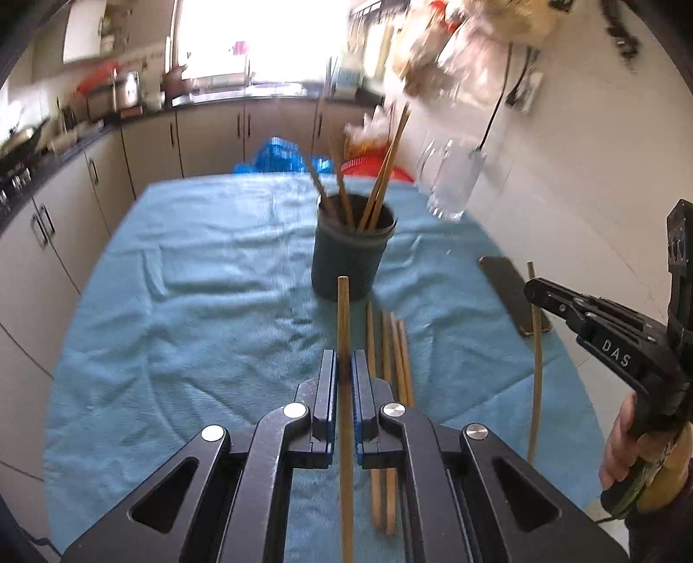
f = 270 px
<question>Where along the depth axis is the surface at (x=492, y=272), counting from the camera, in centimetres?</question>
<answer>About 39.4 cm.</answer>
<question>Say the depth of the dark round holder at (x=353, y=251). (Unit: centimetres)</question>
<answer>About 25.2 cm.</answer>
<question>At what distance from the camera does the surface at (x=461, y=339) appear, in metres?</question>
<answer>About 0.298 m.</answer>
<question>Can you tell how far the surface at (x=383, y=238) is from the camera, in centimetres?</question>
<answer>About 25.3 cm.</answer>
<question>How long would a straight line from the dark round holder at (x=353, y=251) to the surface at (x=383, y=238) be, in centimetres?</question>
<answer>About 3.2 cm.</answer>
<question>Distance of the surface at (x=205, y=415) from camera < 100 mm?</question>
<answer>No.</answer>
